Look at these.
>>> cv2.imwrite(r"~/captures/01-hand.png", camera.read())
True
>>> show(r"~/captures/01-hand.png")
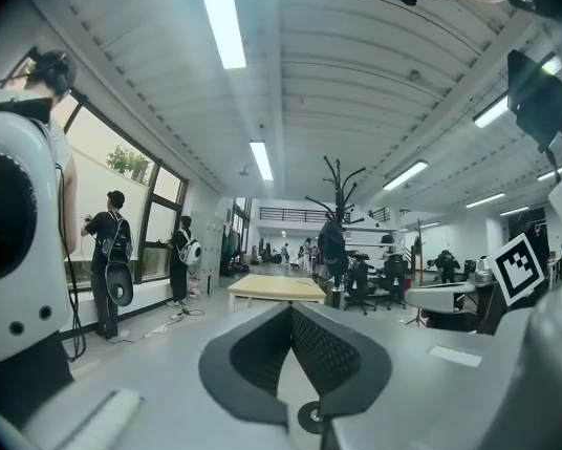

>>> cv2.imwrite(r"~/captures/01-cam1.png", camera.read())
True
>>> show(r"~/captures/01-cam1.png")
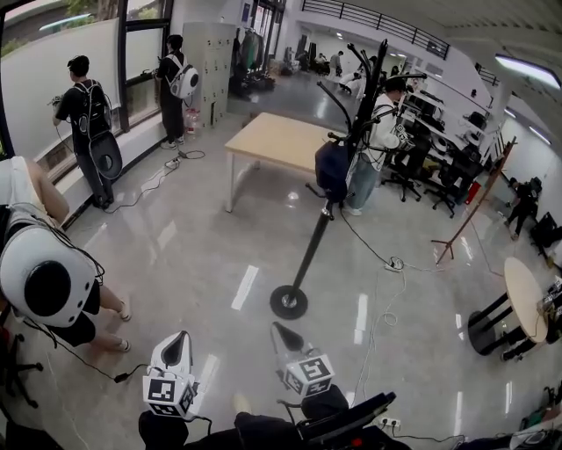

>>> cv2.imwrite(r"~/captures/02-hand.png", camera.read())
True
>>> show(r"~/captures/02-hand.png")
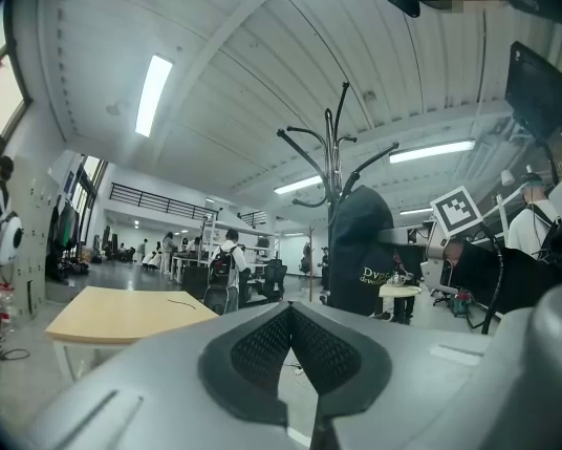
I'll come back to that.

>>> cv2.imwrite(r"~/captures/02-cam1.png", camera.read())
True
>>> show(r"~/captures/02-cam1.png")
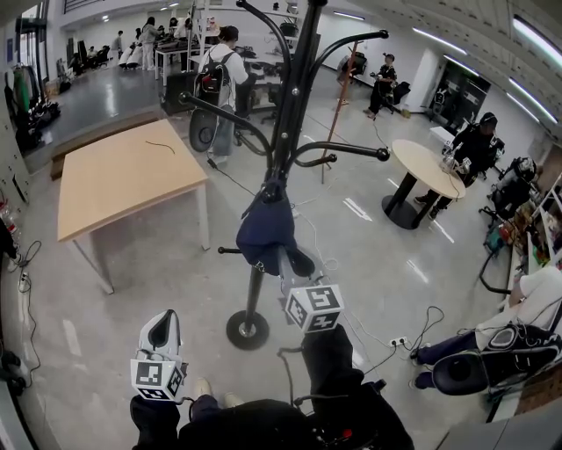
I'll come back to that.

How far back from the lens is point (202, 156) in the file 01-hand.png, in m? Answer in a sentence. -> In camera coordinates, point (202, 156) in the file 01-hand.png has a depth of 2.86 metres.
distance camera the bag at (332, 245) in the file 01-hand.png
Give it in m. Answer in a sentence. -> The bag at (332, 245) in the file 01-hand.png sits 0.72 metres from the camera.
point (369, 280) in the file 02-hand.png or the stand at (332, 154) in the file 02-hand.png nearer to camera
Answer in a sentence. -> Of point (369, 280) in the file 02-hand.png and the stand at (332, 154) in the file 02-hand.png, the one in front from the camera's view is point (369, 280) in the file 02-hand.png.
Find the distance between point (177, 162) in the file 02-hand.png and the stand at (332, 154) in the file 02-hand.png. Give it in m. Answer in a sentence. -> distance from point (177, 162) in the file 02-hand.png to the stand at (332, 154) in the file 02-hand.png is roughly 3.26 metres
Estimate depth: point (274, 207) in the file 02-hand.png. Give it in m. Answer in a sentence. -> Relative to the camera, point (274, 207) in the file 02-hand.png sits at a depth of 4.69 metres.
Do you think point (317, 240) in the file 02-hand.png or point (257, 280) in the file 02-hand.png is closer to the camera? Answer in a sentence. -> The nearer to the camera, of point (317, 240) in the file 02-hand.png and point (257, 280) in the file 02-hand.png, is point (257, 280) in the file 02-hand.png.
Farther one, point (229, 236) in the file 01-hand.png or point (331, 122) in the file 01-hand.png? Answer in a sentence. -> From the camera's viewpoint, the farther of point (229, 236) in the file 01-hand.png and point (331, 122) in the file 01-hand.png is point (229, 236) in the file 01-hand.png.
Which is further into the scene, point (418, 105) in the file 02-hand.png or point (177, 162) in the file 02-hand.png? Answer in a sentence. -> From the camera's viewpoint, the farther of point (418, 105) in the file 02-hand.png and point (177, 162) in the file 02-hand.png is point (177, 162) in the file 02-hand.png.
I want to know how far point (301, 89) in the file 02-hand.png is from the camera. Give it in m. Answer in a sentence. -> The camera depth at point (301, 89) in the file 02-hand.png is 1.33 metres.
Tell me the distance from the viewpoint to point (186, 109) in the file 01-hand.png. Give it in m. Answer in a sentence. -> In camera coordinates, point (186, 109) in the file 01-hand.png has a depth of 1.67 metres.
